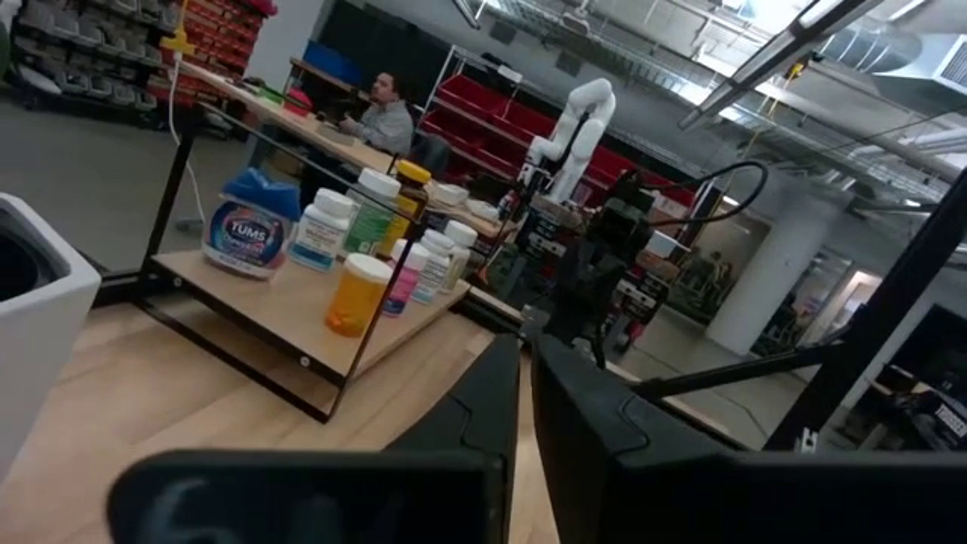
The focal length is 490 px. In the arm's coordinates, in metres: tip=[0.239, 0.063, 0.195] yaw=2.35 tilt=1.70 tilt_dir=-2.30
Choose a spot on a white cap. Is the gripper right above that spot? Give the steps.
White cap: pixel (364, 265)
Going straight down, the gripper lands: below the picture
Offset right in the picture ≈ -0.088 m
Offset up in the picture ≈ 0.316 m
Picture right, in the arm's axes = (cos(yaw), sin(yaw)) = (cos(2.35), sin(2.35)) = (-0.703, 0.711)
Picture up, in the arm's axes = (-sin(yaw), cos(yaw)) = (-0.711, -0.703)
Move = offset right × picture right + offset up × picture up = -0.088 × (-0.703, 0.711) + 0.316 × (-0.711, -0.703) = (-0.163, -0.285) m
Goal = tip + move = (0.239, 0.063) + (-0.163, -0.285) = (0.076, -0.222) m
Distance to move = √((-0.163)² + (-0.285)²) = 0.328 m
Lined up (within 0.02 m)? 0.328 ≥ 0.02, so no
